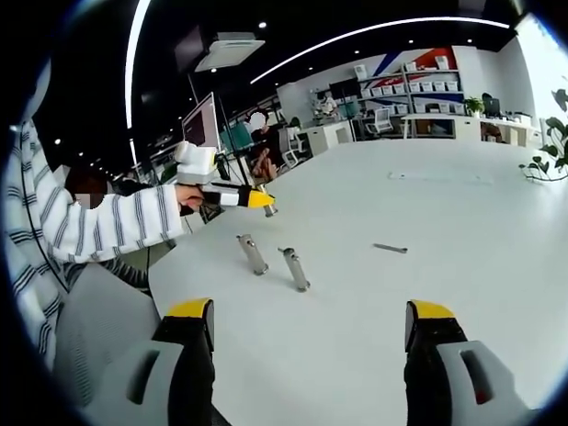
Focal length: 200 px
Need depth of the surface at <360, 117> from the camera. A rough figure will do.
Answer: I'd say 4.4m.
Quick one: how much further out is the surface at <209, 128> than the surface at <283, 321>? A rough figure will do.
Answer: That's about 0.5m.
Guess how far the surface at <316, 152> is from the lens. A rough figure will do.
Answer: About 3.5m from the camera.
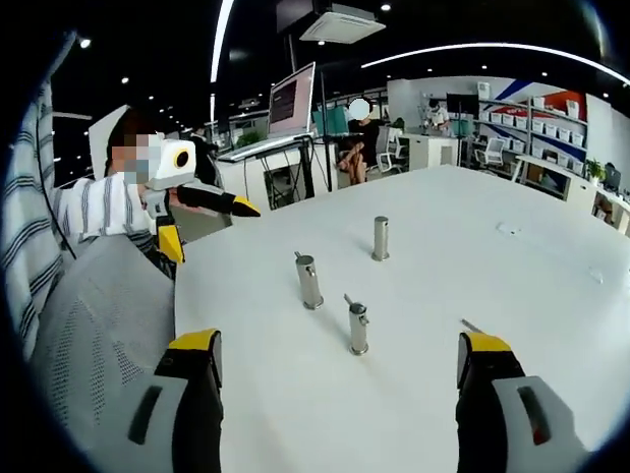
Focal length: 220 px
Need depth of the surface at <433, 78> from the camera. A rough figure will do.
Answer: I'd say 3.9m.
Quick one: how much further out is the surface at <462, 146> than the surface at <349, 239>? A rough figure will do.
Answer: That's about 3.2m.
Guess how far the surface at <442, 124> is from the lens. A rough figure will do.
Answer: About 3.4m from the camera.
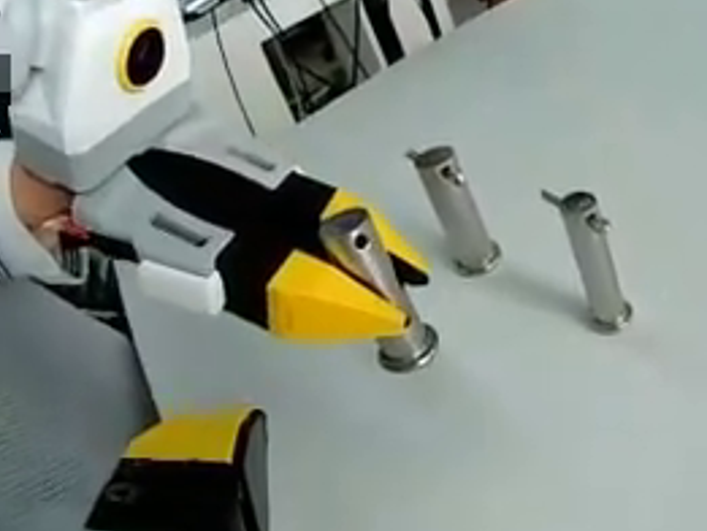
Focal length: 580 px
Need depth of the surface at <629, 386> from the camera. A rough figure will do.
Answer: I'd say 0.2m.
Guess how far the surface at <502, 461> is from the lens. A rough figure will do.
Answer: About 0.2m from the camera.
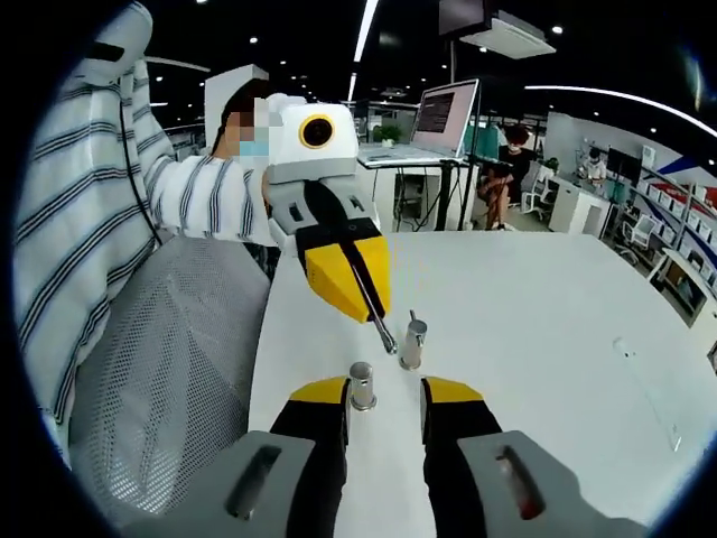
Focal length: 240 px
Need depth of the surface at <440, 254> from the camera. A rough figure will do.
Answer: I'd say 0.5m.
Guess how far the surface at <375, 332> is from the lens. A rough figure will do.
Answer: About 0.3m from the camera.
